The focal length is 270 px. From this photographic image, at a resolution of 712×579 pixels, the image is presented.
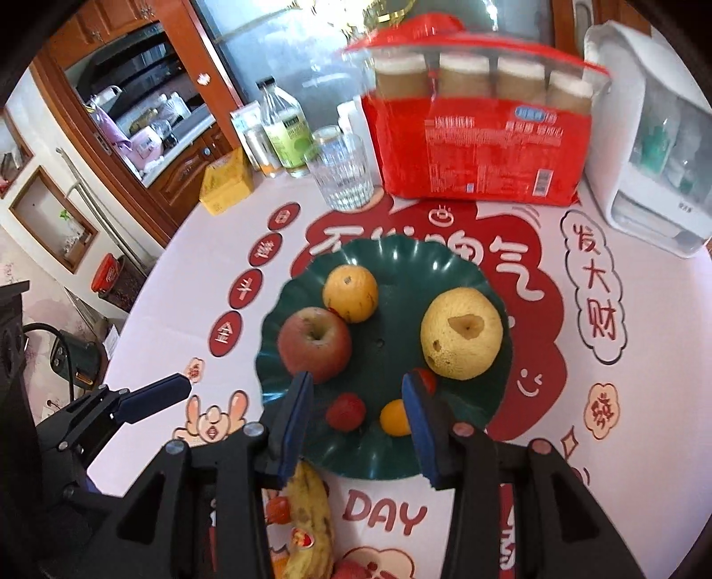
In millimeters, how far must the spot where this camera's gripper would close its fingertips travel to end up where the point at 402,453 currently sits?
110

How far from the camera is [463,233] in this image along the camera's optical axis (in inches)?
11.93

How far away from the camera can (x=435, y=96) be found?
0.208 meters

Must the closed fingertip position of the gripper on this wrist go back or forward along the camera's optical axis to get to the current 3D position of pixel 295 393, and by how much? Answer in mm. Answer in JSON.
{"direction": "back", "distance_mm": 30}

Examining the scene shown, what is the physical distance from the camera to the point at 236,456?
0.063 metres

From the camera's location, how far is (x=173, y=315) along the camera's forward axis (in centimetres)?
36.5

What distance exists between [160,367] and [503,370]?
0.434 m

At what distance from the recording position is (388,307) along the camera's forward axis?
0.269m

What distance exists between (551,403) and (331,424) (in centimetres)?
19.9

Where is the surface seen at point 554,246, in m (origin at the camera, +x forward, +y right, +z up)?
(0.263, 0.241, 0.074)

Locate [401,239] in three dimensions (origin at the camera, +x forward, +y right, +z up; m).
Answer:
(0.284, 0.047, 0.072)

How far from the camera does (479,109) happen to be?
20.4cm

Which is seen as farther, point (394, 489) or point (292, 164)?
point (292, 164)

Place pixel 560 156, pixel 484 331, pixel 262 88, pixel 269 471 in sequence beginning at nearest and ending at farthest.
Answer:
pixel 269 471, pixel 484 331, pixel 560 156, pixel 262 88

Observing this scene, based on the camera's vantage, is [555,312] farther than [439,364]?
Yes

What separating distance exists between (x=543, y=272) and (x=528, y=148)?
0.144 m

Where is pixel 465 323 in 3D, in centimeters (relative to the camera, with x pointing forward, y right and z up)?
(19.1, 8.1, -1.3)

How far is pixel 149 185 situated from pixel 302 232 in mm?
1115

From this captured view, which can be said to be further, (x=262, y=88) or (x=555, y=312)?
(x=262, y=88)

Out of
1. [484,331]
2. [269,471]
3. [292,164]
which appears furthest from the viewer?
[292,164]

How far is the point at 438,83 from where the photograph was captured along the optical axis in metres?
0.201

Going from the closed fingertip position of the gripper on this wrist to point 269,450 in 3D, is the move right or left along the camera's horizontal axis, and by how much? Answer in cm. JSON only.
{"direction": "left", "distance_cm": 2.8}

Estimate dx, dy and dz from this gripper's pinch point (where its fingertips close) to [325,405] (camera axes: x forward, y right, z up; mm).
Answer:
(109, -30, -54)

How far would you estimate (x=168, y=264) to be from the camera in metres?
0.443

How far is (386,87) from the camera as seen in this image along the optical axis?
212mm

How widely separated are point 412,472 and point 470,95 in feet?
1.144

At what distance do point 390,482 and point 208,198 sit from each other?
1.765ft
